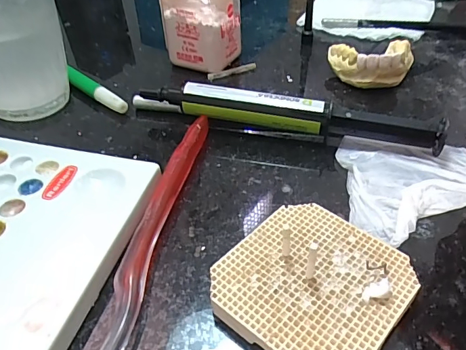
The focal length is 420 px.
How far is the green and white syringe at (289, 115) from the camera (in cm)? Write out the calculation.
Endpoints: (137, 93), (445, 139)
True size: about 17.1 cm
Size in pixels = sqrt((445 - 137)^2 + (139 - 93)^2) = 311 px
Depth = focal length * true size / size in pixels = 420 * 17.1 / 311 = 23.1 cm
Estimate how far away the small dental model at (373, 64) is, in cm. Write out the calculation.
Endpoints: (329, 65), (413, 60)
True size: about 5.5 cm
Size in pixels = sqrt((413 - 329)^2 + (65 - 60)^2) = 84 px
Depth = focal length * true size / size in pixels = 420 * 5.5 / 84 = 27.5 cm
